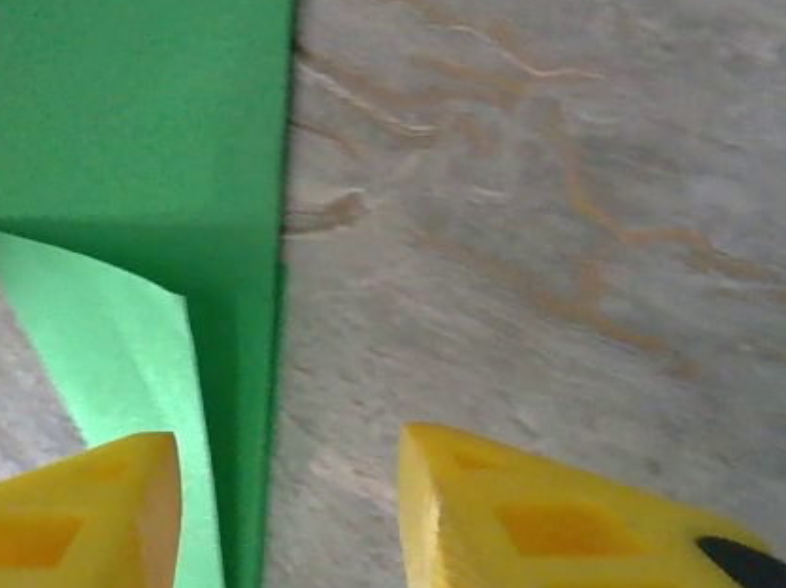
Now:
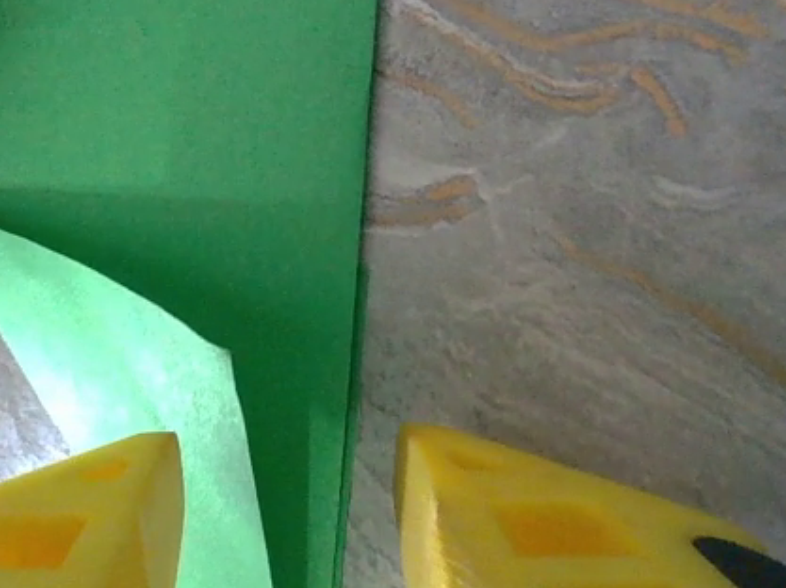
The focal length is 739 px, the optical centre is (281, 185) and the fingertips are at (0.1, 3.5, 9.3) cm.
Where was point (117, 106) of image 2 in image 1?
[116, 149]
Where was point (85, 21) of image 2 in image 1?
[94, 89]
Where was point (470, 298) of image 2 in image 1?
[359, 278]
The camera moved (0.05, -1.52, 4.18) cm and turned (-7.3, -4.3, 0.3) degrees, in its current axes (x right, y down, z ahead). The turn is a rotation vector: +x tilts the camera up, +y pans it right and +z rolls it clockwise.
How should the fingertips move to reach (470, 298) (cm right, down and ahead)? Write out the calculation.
Match in image 1: (359, 278)
Lens distortion: small
With the camera's turn undone = (359, 278) rotated by (7.3, 4.3, -0.3) degrees = (415, 183)
Parallax in y = 183 - 298 = -115 px
Pixels from centre = 183 - 185 = -2 px
Depth = (focal length * move down - pixels from centre * move ahead) / parallax = (739 * (-1.52) - (-2) * 4.18) / (-115) = (-1123.28 - (-8.36)) / (-115) = -1114.92 / (-115) = 9.7 cm
Right of the camera = (x - centre x) * depth / focal length = (470 - 281) * 9.7 / 739 = 2.5 cm
Down from the camera = (y - centre y) * depth / focal length = (298 - 185) * 9.7 / 739 = 1.5 cm
From the fingertips = (right, down, depth) - fingertips = (2.5, 1.5, 9.7) - (0.1, 3.5, 9.3) = (2.4, -2.0, 0.4) cm
Between the fingers? maybe
